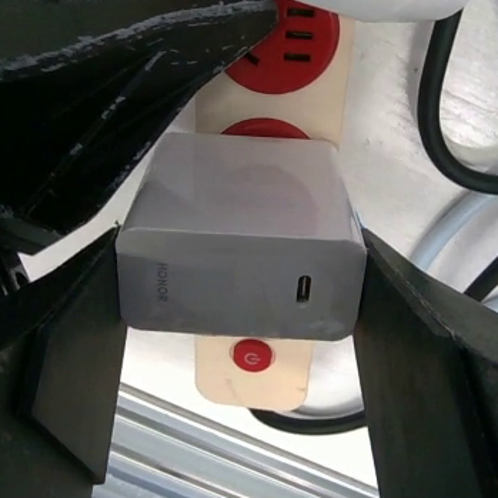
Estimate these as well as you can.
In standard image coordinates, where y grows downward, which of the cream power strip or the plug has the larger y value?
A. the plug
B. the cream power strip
B. the cream power strip
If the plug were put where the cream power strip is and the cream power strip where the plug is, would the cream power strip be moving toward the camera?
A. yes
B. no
A. yes
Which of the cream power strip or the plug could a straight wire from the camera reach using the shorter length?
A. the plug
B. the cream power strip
A. the plug
